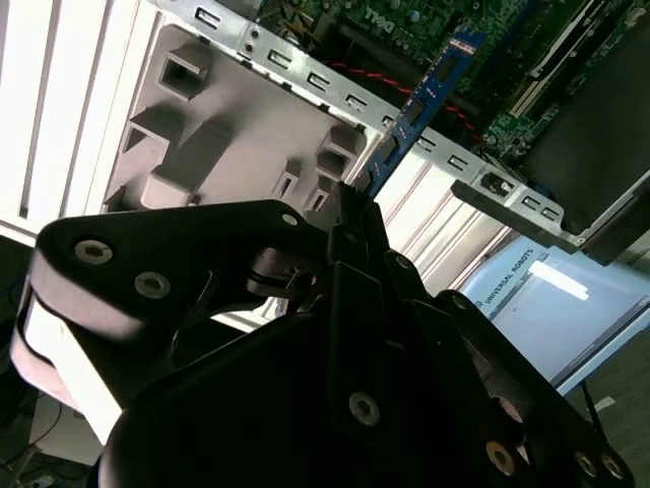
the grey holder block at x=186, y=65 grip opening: 3.7 cm
